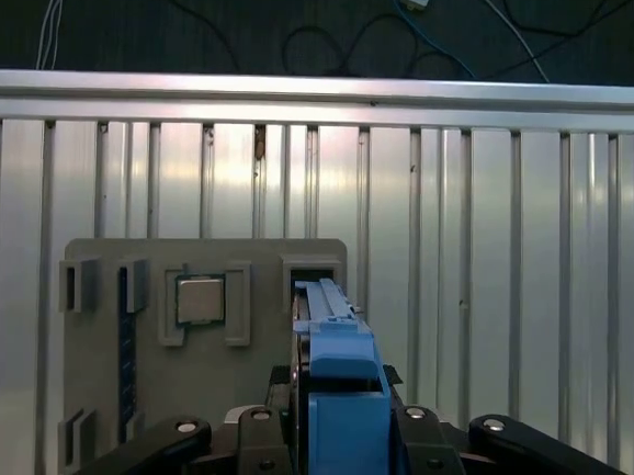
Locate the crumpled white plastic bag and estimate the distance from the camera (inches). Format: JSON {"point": null, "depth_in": null}
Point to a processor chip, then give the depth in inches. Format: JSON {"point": [202, 300], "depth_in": 12.2}
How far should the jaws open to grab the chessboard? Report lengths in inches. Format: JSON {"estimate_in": null}
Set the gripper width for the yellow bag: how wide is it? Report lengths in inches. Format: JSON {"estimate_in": null}
